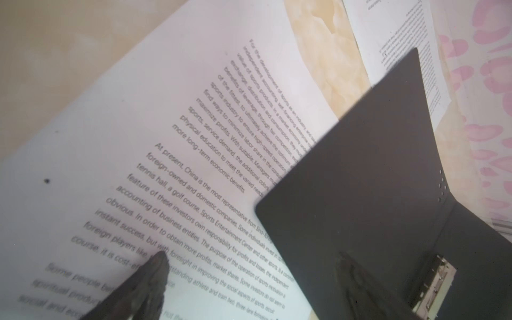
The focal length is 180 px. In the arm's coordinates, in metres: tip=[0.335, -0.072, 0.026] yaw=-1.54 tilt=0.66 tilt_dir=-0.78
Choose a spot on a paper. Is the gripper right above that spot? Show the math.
Paper: pixel (150, 169)
Going straight down, the gripper lands at: (230, 245)
Offset right in the image ≈ -0.044 m
Offset up in the image ≈ 0.047 m
Image right, in the arm's axes = (cos(yaw), sin(yaw)) = (cos(-1.54), sin(-1.54)) = (0.031, -1.000)
Image up, in the arm's axes = (-sin(yaw), cos(yaw)) = (1.000, 0.031)
Move = offset right × image right + offset up × image up = -0.044 × (0.031, -1.000) + 0.047 × (1.000, 0.031) = (0.046, 0.045) m
Target = tip + move = (0.335, -0.072) + (0.046, 0.045) = (0.381, -0.027) m
Distance to move = √(0.046² + 0.045²) = 0.064 m
Lined up (within 0.02 m)? 0.064 ≥ 0.02, so no
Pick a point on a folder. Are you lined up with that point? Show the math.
Folder: pixel (365, 200)
Going straight down, the gripper lands at: (230, 245)
Offset right in the image ≈ 0.149 m
Offset up in the image ≈ 0.009 m
Image right, in the arm's axes = (cos(yaw), sin(yaw)) = (cos(-1.54), sin(-1.54)) = (0.031, -1.000)
Image up, in the arm's axes = (-sin(yaw), cos(yaw)) = (1.000, 0.031)
Move = offset right × image right + offset up × image up = 0.149 × (0.031, -1.000) + 0.009 × (1.000, 0.031) = (0.014, -0.149) m
Target = tip + move = (0.335, -0.072) + (0.014, -0.149) = (0.349, -0.221) m
Distance to move = √(0.014² + (-0.149)²) = 0.150 m
Lined up (within 0.02 m)? 0.150 ≥ 0.02, so no
